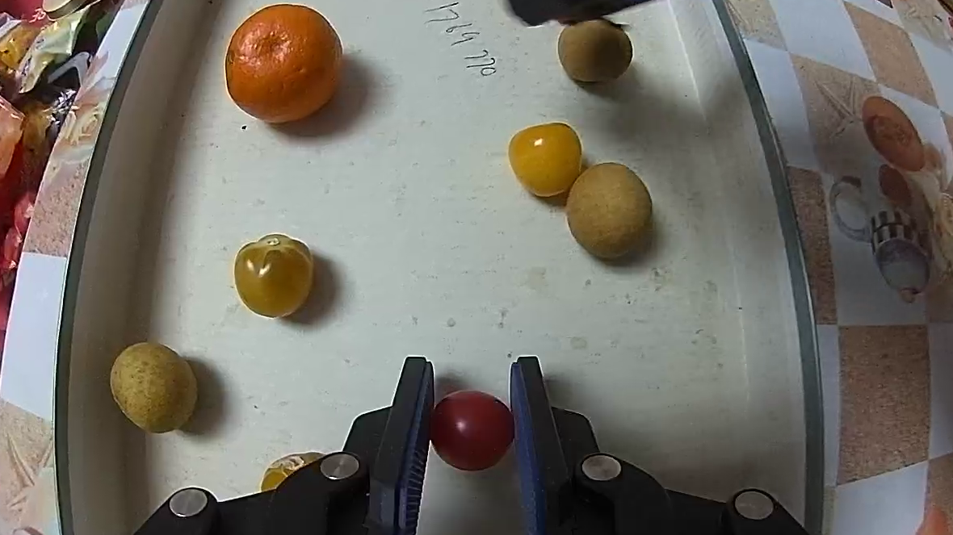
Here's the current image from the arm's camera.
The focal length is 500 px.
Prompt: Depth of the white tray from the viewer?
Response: 14.3 cm.

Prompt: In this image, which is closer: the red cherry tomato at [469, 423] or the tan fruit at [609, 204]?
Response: The red cherry tomato.

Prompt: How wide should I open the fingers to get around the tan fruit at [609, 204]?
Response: 2.5 cm.

